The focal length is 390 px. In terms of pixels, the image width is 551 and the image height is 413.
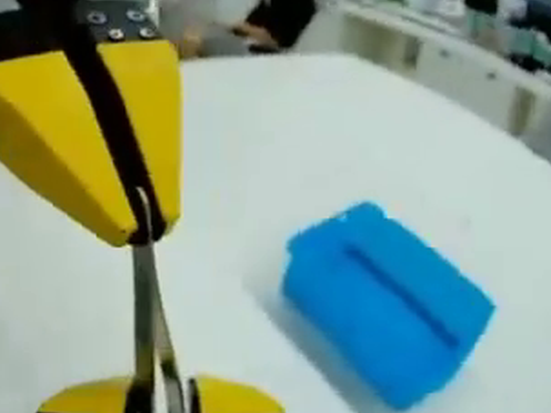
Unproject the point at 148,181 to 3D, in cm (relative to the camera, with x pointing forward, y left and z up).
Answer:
(8.2, 2.8, 0.6)

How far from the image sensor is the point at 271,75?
0.824m

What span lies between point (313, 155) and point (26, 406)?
0.465 meters

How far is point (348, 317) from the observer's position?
27.7 centimetres

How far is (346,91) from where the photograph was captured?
2.716 ft

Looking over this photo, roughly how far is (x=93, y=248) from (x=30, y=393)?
0.153 metres

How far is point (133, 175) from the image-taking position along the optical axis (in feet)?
0.276

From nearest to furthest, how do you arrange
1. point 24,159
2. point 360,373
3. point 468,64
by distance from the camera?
point 24,159 → point 360,373 → point 468,64

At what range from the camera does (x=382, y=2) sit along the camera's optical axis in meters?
3.997

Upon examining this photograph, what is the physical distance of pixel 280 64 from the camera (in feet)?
2.996

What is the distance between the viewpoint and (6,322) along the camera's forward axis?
0.233 meters

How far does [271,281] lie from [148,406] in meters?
0.257

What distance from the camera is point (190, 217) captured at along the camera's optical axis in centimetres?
38.7

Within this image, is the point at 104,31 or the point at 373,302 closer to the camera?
the point at 104,31

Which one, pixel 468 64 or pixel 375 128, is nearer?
pixel 375 128

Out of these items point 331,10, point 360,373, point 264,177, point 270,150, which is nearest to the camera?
point 360,373

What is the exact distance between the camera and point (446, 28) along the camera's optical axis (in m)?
3.633

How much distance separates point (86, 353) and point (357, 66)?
1024 millimetres

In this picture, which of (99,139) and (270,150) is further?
(270,150)

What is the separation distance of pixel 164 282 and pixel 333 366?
6.15 inches

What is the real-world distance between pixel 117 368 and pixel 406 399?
0.209 metres

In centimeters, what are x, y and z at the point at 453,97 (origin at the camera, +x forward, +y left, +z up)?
(226.3, -120.3, 66.0)

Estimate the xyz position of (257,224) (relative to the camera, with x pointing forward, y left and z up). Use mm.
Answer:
(400, 19, -19)
